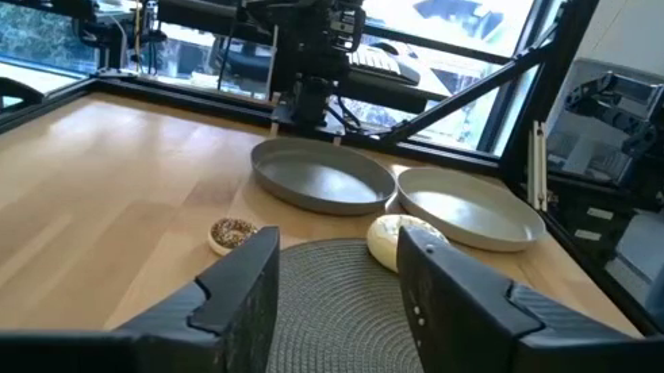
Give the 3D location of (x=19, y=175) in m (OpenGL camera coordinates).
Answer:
(-0.323, 0.012, -0.428)

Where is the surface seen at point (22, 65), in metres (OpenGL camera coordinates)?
(-2.377, 0.926, -3.144)

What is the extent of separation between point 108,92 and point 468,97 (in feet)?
2.02

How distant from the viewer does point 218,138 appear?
25.73 inches

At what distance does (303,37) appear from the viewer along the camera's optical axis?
535 mm

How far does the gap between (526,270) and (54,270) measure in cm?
46.8

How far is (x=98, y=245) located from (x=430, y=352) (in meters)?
0.35

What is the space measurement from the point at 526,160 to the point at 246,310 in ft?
2.60

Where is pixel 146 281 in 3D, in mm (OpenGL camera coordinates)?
(-146, -75, -338)

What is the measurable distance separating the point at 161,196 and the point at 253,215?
0.330 feet

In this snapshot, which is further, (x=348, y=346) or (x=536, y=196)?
(x=536, y=196)

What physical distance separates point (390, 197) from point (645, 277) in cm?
35.4

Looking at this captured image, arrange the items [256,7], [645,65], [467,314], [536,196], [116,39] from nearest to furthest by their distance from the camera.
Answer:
[467,314], [256,7], [536,196], [645,65], [116,39]

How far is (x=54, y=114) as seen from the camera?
1.933ft

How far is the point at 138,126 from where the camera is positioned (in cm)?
62.3

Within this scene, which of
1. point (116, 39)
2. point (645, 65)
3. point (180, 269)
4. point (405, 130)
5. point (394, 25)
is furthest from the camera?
point (394, 25)

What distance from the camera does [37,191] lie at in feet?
1.34

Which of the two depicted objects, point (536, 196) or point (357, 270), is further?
point (536, 196)

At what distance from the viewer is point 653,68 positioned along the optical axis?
133.8cm

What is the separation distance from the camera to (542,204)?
2.253ft

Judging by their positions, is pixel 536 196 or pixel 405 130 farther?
pixel 405 130

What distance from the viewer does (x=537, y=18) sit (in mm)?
3049

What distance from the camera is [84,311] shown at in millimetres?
295
